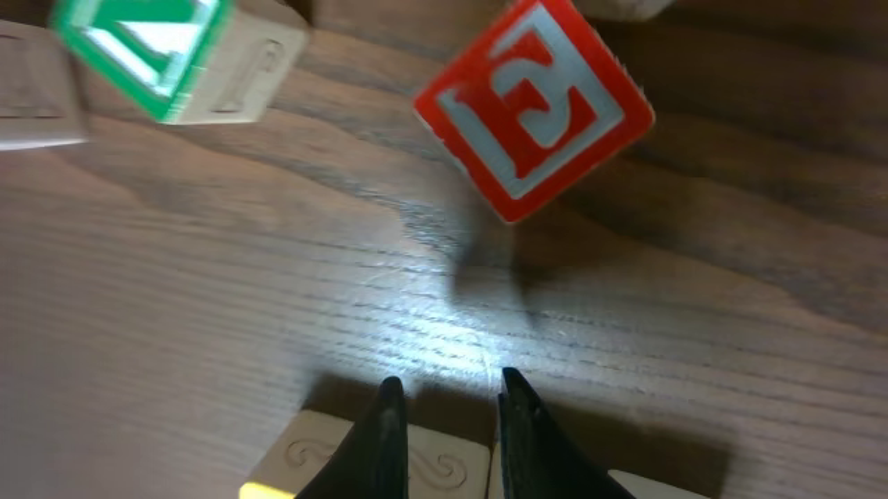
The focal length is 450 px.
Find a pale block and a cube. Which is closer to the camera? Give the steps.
Pale block: pixel (42, 119), depth: about 11.7 cm
Cube: pixel (196, 56), depth: about 8.4 cm
Compare the depths: 8.4 < 11.7
Closer to the camera: cube
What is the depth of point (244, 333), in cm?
13.6
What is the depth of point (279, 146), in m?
0.118
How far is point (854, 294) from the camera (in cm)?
9.9
